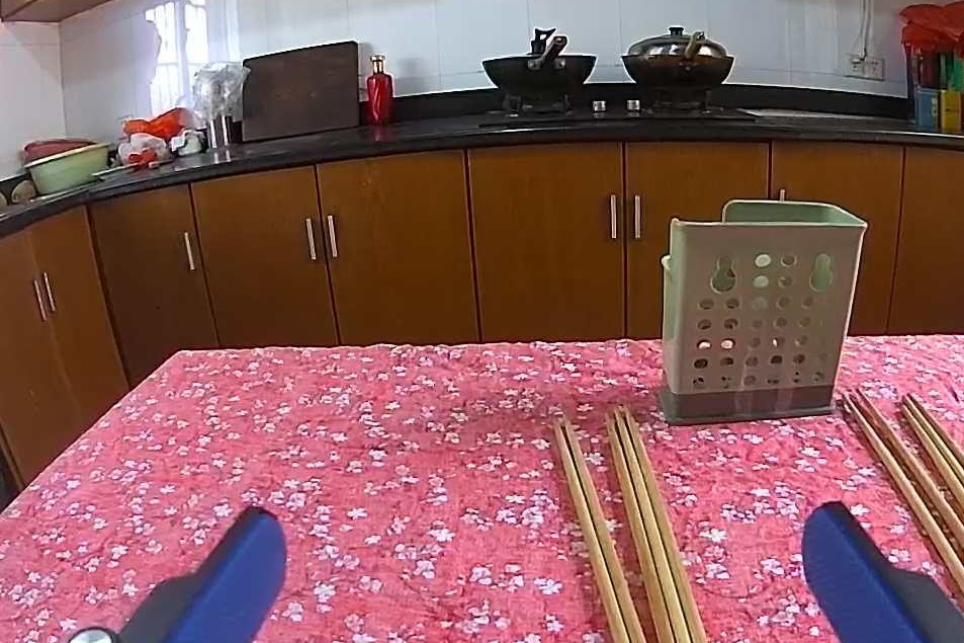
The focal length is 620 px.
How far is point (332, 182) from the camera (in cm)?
146.9
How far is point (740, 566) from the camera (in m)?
0.29
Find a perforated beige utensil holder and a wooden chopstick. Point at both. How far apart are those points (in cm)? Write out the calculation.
Perforated beige utensil holder: pixel (761, 285), depth ≈ 39.1 cm
Wooden chopstick: pixel (648, 476), depth ≈ 36.8 cm
Difference in the image plane ≈ 14.2 cm
Depth difference = 39.1 − 36.8 = 2.3 cm
Distance = √(difference in the image plane² + depth difference²) = √(14.2² + 2.3²) = 14.4 cm
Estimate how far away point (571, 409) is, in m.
0.46
